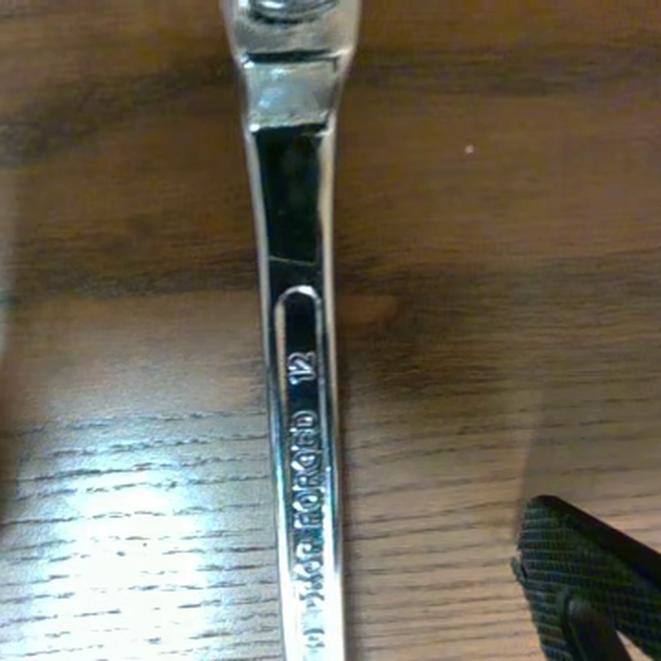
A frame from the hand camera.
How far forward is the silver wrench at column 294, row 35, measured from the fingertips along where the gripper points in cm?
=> 1.1 centimeters in the pointing direction.
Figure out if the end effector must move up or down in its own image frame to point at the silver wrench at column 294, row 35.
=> Shift up, then it points at the silver wrench at column 294, row 35.
